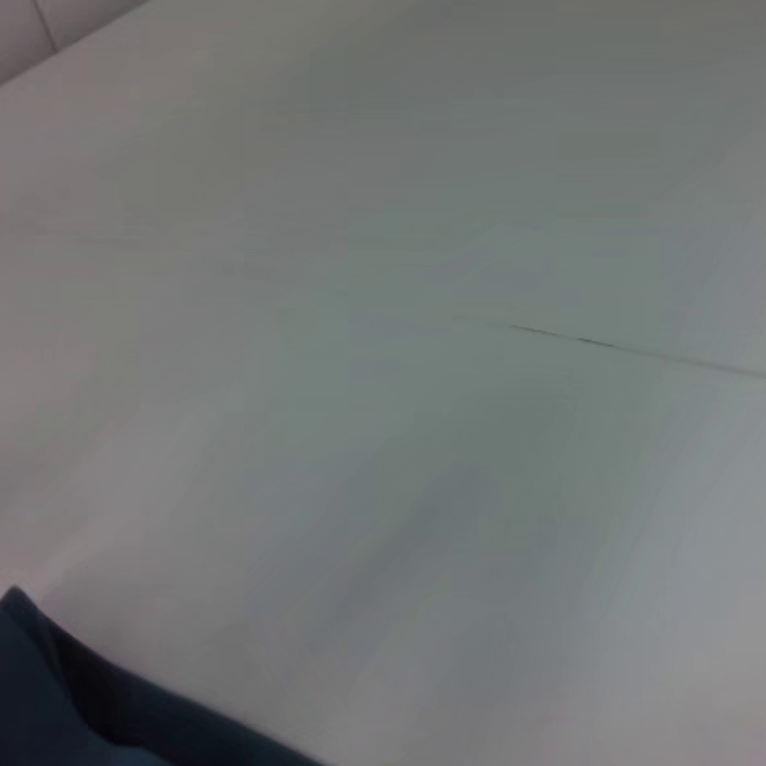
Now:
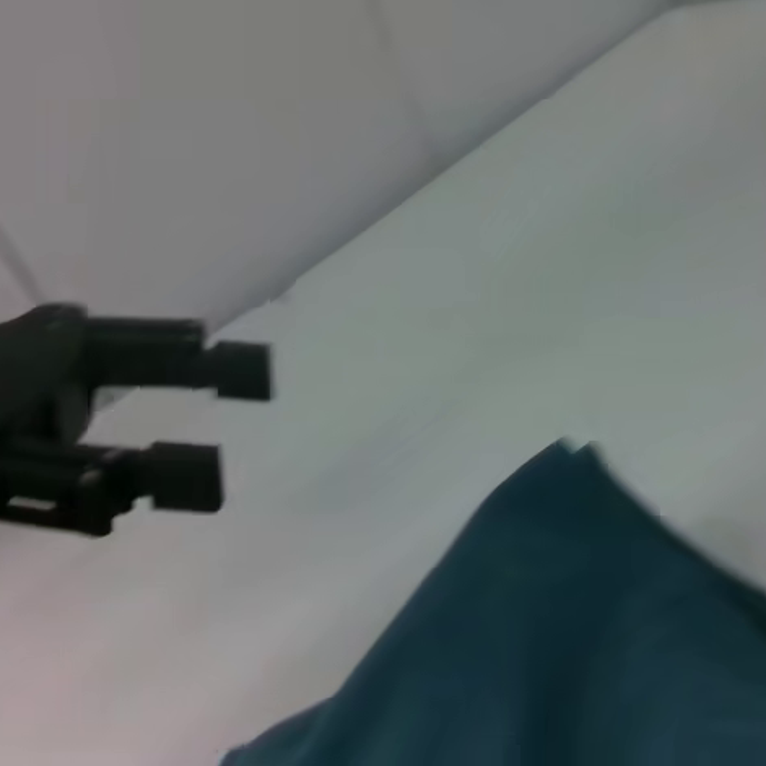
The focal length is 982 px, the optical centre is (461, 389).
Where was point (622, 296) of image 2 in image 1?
[231, 200]
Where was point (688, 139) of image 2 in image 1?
[318, 41]
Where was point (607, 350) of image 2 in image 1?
[208, 256]
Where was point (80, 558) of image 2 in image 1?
out of view
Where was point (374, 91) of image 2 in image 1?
out of view
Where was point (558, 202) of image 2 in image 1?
[177, 97]
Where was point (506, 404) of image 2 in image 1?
[90, 312]
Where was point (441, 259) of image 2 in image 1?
[37, 150]
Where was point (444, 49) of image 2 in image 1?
out of view
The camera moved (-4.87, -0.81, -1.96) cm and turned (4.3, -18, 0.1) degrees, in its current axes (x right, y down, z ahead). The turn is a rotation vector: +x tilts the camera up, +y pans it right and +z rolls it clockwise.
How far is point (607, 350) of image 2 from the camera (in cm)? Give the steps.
Match in image 1: (208, 256)
Lens distortion: small
Without the rotation = (208, 256) rotated by (-4.3, 18, -0.1) degrees = (523, 334)
Shift in x = 523 − 607 = -84 px
Pixels from centre = 523 − 461 = 62 px
Depth = (focal length × move right − pixels from centre × move ahead) ÷ shift = (982 × (-4.87) − 62 × (-1.96)) ÷ (-84) = (-4782.34 − (-121.52)) ÷ (-84) = -4660.82 ÷ (-84) = 55.5 cm
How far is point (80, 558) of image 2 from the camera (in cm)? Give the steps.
Match in image 1: out of view, so can't triangulate
Depth ≈ 59.1 cm
